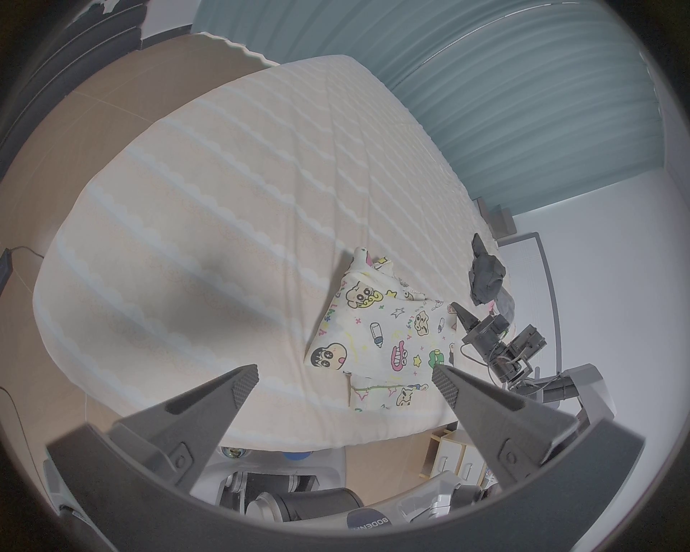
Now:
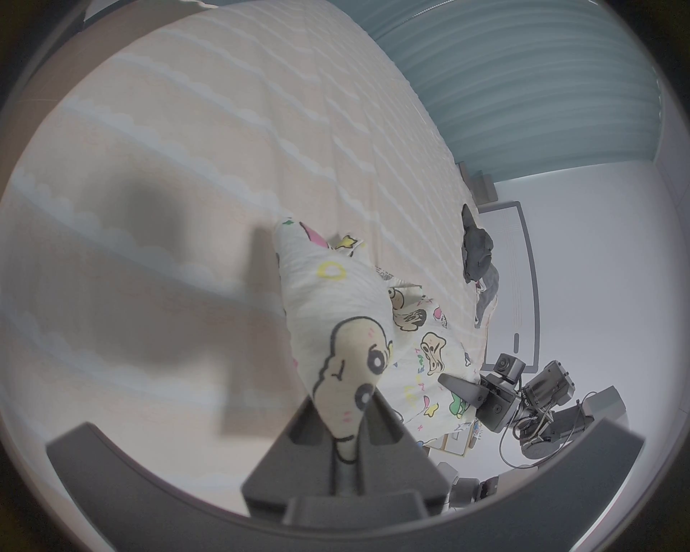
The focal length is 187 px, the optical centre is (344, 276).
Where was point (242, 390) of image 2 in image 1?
[251, 296]
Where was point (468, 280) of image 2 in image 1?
[477, 302]
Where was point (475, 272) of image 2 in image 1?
[483, 294]
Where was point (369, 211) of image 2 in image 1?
[361, 218]
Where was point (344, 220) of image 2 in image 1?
[338, 219]
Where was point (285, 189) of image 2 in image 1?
[301, 196]
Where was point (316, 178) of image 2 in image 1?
[321, 193]
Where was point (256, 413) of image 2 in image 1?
[255, 316]
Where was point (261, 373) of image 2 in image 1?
[266, 290]
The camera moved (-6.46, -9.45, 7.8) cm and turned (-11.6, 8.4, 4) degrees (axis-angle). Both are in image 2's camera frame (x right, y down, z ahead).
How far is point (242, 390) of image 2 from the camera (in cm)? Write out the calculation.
Same point in image 1: (251, 296)
Lens distortion: too large to triangulate
Estimated depth: about 11.7 cm
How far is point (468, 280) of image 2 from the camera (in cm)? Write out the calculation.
Same point in image 1: (477, 302)
Lens distortion: too large to triangulate
Estimated depth: about 71.5 cm
